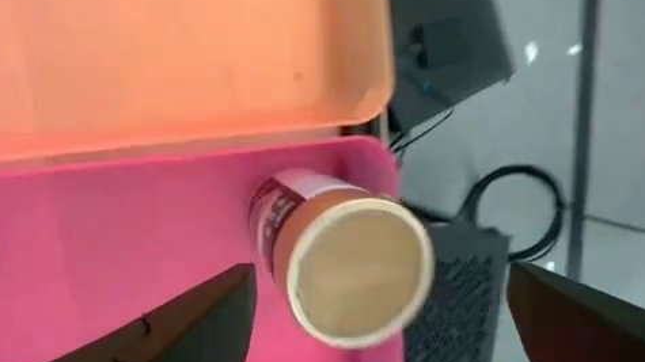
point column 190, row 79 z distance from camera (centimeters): 23.9
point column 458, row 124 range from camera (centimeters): 127.8
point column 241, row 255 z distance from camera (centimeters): 26.0
